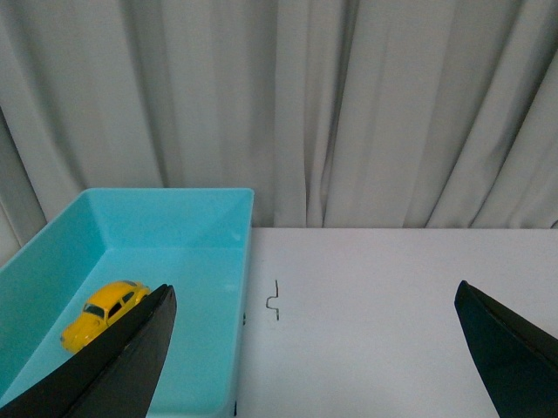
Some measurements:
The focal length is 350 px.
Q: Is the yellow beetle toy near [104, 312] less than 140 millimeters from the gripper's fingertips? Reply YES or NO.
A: NO.
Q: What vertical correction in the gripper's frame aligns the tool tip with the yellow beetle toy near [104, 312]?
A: Down: 199 millimeters.
